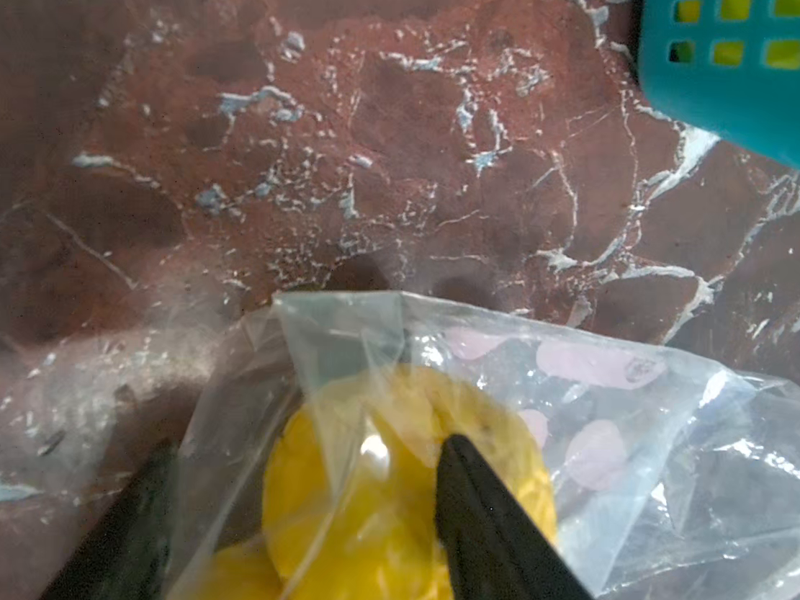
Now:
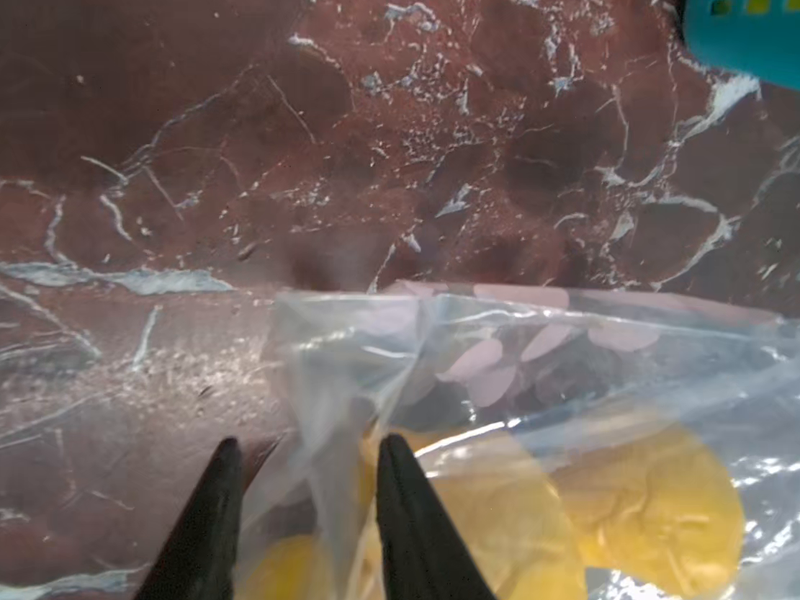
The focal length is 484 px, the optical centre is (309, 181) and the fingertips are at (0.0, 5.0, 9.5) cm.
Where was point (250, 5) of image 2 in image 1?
[2, 123]
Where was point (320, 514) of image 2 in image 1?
out of view
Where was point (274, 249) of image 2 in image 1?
[93, 433]
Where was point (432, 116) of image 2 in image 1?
[307, 227]
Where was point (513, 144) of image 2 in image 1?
[424, 243]
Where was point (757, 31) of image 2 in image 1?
[730, 87]
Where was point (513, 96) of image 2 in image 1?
[418, 186]
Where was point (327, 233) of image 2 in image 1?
[172, 398]
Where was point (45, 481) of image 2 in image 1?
out of view
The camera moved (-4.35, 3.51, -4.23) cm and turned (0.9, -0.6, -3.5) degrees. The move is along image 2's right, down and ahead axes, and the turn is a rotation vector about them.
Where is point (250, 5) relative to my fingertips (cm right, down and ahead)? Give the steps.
Same point in image 1: (2, 123)
Lens distortion: small
With the camera's turn undone = (2, 123) rotated by (-0.9, 0.6, 3.5) degrees = (14, 113)
Parallax in x = 14 - 250 = -236 px
Pixels from centre = 14 - 309 = -295 px
Depth = (focal length × move right - pixels from centre × move ahead) / parallax = (484 × (-4.35) - (-295) × (-4.23)) / (-236) = (-2105.4 - 1247.85) / (-236) = -3353.25 / (-236) = 14.2 cm
Right of the camera ≈ -1.7 cm
Down from the camera ≈ -4.8 cm
Offset = (right, down, depth) - fingertips = (-1.7, -4.8, 14.2) - (0.0, 5.0, 9.5) = (-1.7, -9.8, 4.7) cm
Between the fingers? no
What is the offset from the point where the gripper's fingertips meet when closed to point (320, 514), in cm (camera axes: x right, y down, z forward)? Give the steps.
Same point in image 1: out of view, so can't triangulate
Depth by eye ≈ 16.8 cm
Right of the camera ≈ 0.4 cm
Down from the camera ≈ 10.8 cm
Offset = (right, down, depth) - fingertips = (0.4, 10.8, 16.8) - (0.0, 5.0, 9.5) = (0.4, 5.8, 7.3) cm
Between the fingers? no
